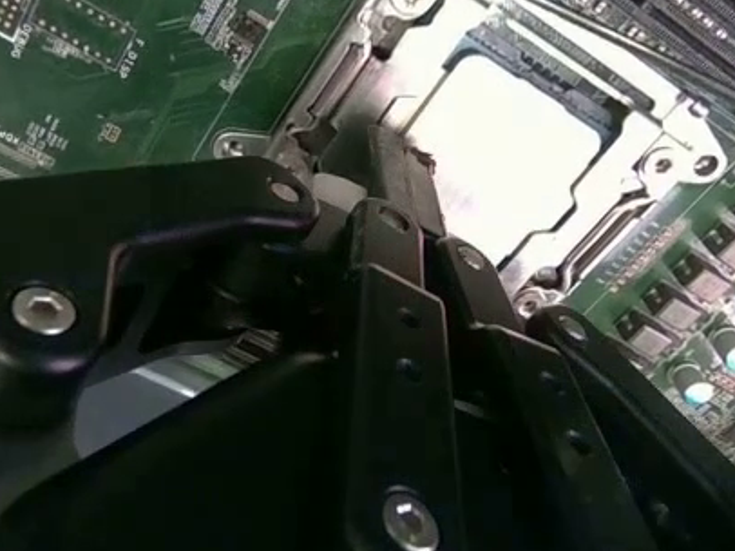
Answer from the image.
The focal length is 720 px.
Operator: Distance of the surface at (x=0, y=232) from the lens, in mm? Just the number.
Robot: 76
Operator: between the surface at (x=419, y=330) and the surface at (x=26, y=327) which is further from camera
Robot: surface at (x=419, y=330)
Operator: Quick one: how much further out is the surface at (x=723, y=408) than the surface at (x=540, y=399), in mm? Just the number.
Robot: 127
